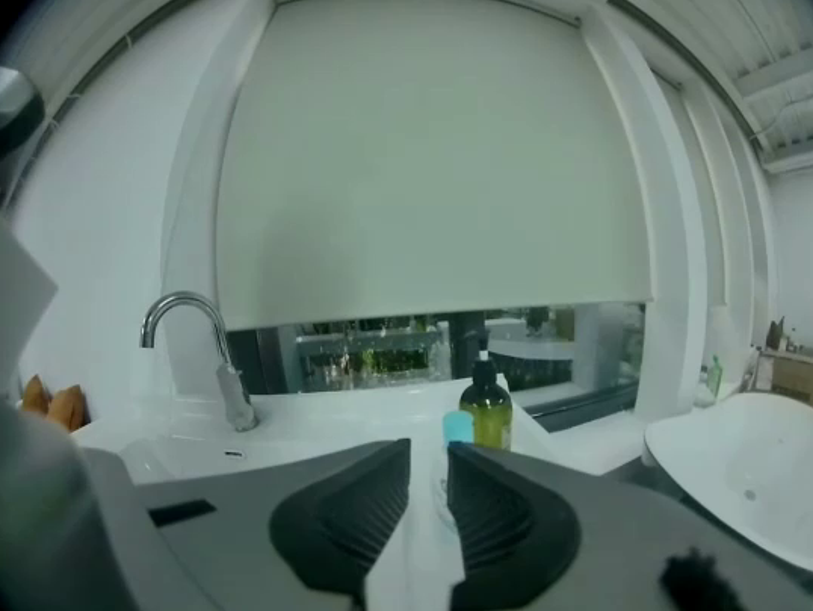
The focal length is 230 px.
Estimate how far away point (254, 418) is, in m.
0.344
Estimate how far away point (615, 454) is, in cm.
62.0
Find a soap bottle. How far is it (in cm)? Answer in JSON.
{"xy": [484, 400], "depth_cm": 22.8}
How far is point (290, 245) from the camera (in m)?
0.516
